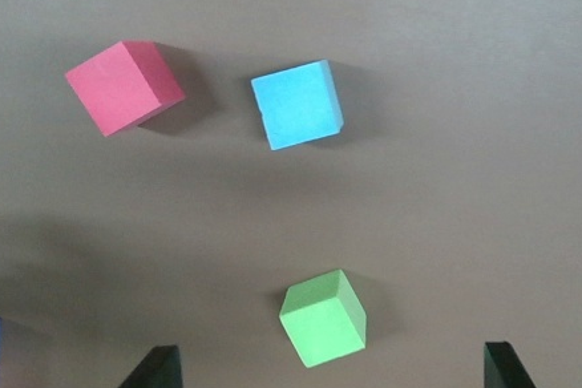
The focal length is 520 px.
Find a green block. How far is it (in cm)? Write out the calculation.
Location: (322, 314)
Edges: (309, 281), (338, 356)
Apparent size = √((338 − 309)² + (356 − 281)²) = 80 px
Real size ≈ 7.7 cm
Depth = focal length × real size / apparent size = 520 × 7.7 / 80 = 50.0 cm
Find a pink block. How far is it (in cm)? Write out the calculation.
Location: (124, 84)
Edges: (86, 108), (164, 62)
Apparent size = √((164 − 86)² + (108 − 62)²) = 91 px
Real size ≈ 7.7 cm
Depth = focal length × real size / apparent size = 520 × 7.7 / 91 = 44.0 cm
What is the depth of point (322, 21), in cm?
46.2
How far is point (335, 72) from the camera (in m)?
0.472
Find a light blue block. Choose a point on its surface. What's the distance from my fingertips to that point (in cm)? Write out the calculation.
Where the fingertips would meet: at (334, 350), depth ≈ 16.4 cm
Light blue block: at (295, 97), depth ≈ 41.9 cm
Ahead = object depth − fingertip depth = 41.9 − 16.4 = 25.5 cm
Right of the fingertips ≈ -4.9 cm
Down from the fingertips ≈ -11.3 cm
Total distance = √(ahead² + right² + down²) = √(25.5² + (-4.9)² + (-11.3)²) = 28.3 cm
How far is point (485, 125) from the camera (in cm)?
48.0
